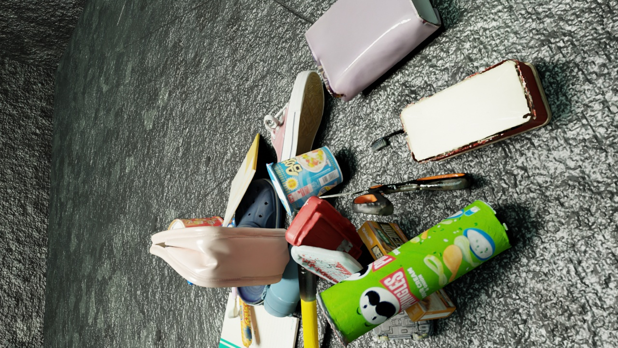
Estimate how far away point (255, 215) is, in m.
0.830
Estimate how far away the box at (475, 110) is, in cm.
57.2
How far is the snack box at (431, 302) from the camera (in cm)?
61.9
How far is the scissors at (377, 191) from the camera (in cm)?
61.6
